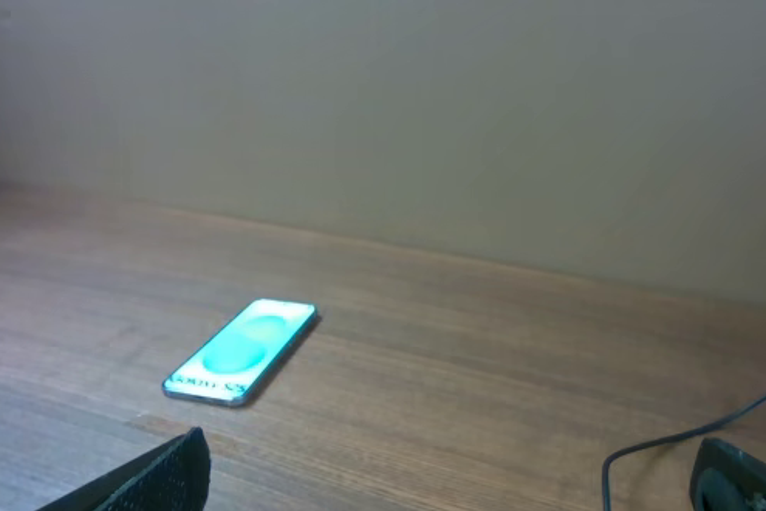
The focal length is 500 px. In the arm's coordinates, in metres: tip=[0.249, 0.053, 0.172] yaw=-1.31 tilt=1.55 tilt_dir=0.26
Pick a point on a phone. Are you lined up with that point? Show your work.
Phone: pixel (231, 366)
Going straight down, the gripper lands: below the picture
Gap right in the picture ~ -0.167 m
Gap up in the picture ~ 0.258 m
Picture right, in the arm's axes = (cos(yaw), sin(yaw)) = (cos(-1.31), sin(-1.31)) = (0.258, -0.966)
Picture up, in the arm's axes = (-sin(yaw), cos(yaw)) = (0.966, 0.258)
Move = gap right * picture right + gap up * picture up = -0.167 * (0.258, -0.966) + 0.258 * (0.966, 0.258) = (0.206, 0.228) m
New position = tip + move = (0.249, 0.053) + (0.206, 0.228) = (0.455, 0.281) m
Distance to move = sqrt(0.206**2 + 0.228**2) = 0.307 m
Lined up (within 0.02 m)? 0.307 >= 0.02, so no
